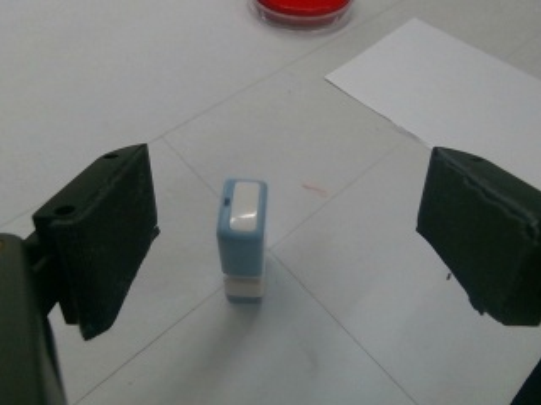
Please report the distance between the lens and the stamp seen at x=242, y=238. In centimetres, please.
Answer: Maybe 11 cm.
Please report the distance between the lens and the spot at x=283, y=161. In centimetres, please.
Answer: It's 20 cm away.
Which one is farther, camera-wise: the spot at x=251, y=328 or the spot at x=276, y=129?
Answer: The spot at x=276, y=129 is the farther one.
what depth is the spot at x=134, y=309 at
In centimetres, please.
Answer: The camera is 15 cm from the spot at x=134, y=309.
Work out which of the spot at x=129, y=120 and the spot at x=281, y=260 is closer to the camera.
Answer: The spot at x=281, y=260, I think.
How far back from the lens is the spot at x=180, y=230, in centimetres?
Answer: The camera is 17 cm from the spot at x=180, y=230.
